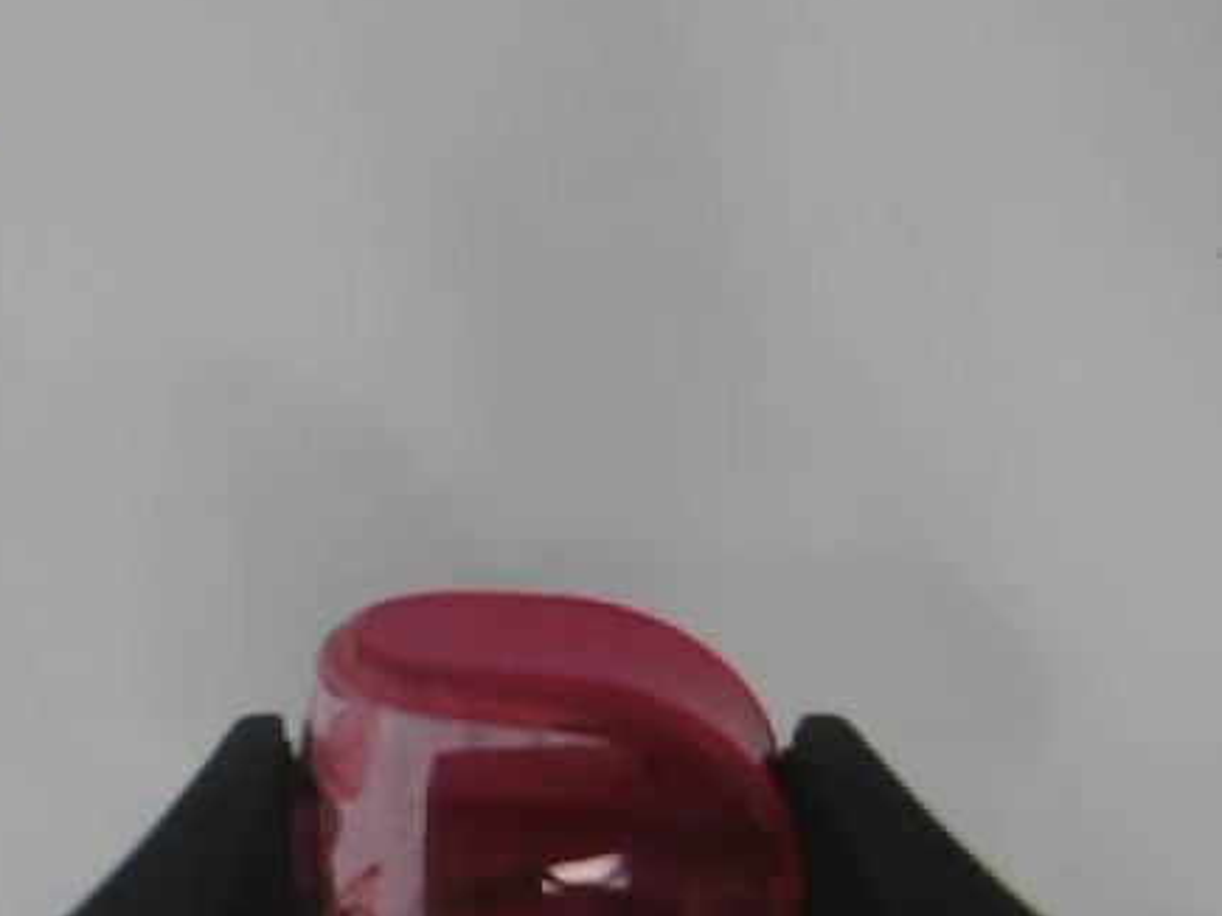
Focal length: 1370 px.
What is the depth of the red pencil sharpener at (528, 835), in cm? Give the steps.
True size ≈ 3.6 cm
Edge pixels: (313, 835), (793, 835)
Size in pixels = 793 - 313 = 480 px
Depth = focal length · true size / size in pixels = 1370 · 3.6 / 480 = 10.3 cm
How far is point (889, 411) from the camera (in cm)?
20.5
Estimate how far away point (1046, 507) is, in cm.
20.8
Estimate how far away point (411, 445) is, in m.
0.206
